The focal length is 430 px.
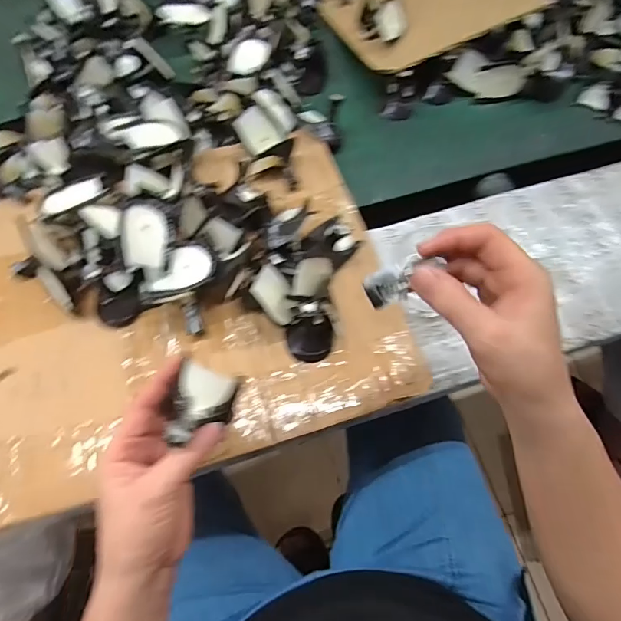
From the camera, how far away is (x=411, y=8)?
618mm

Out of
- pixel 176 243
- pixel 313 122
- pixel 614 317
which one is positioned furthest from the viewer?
pixel 313 122

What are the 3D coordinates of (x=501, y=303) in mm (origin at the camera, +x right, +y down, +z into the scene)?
(123, -5, 275)

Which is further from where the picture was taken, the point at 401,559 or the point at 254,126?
the point at 254,126

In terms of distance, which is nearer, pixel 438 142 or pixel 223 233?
pixel 223 233

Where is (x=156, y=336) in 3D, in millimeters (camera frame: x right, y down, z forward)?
(-158, 27, 437)

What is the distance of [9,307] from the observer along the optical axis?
1.487 feet

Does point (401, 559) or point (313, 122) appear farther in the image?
point (313, 122)

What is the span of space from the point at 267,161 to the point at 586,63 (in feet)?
1.63

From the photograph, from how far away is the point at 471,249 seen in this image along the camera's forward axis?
278 mm

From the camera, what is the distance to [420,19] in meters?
0.60

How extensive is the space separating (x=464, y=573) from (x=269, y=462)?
2.872 feet

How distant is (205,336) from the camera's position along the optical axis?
43.3 cm

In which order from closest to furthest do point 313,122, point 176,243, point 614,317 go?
point 176,243
point 614,317
point 313,122

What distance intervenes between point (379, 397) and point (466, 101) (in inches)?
18.08

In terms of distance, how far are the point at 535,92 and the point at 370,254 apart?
369mm

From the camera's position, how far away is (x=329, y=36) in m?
0.65

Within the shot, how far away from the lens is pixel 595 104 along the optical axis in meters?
0.61

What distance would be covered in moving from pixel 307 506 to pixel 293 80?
1.03 m

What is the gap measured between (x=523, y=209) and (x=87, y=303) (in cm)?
50.5

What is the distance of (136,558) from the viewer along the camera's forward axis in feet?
0.88

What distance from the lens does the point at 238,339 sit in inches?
17.00

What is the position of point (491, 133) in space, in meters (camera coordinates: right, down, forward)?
(0.246, -0.241, 0.582)
